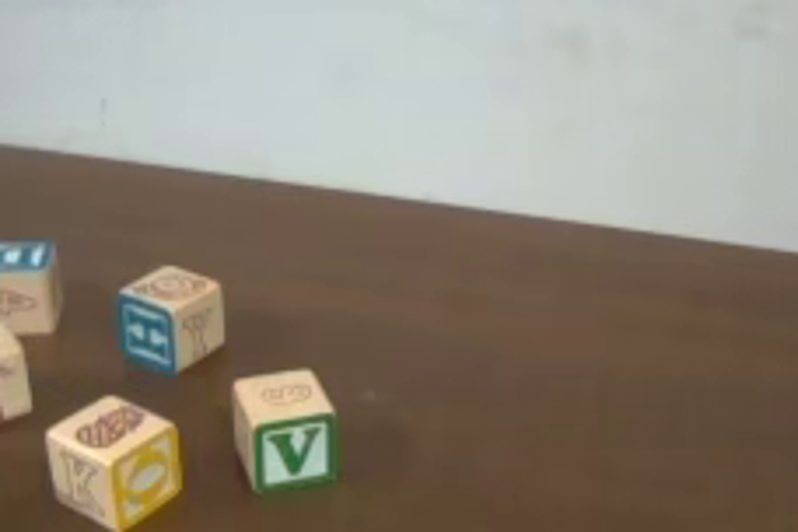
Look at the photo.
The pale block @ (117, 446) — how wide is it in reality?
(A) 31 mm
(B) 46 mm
(B) 46 mm
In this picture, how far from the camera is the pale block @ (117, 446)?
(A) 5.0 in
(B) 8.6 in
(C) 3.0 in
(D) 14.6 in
(D) 14.6 in
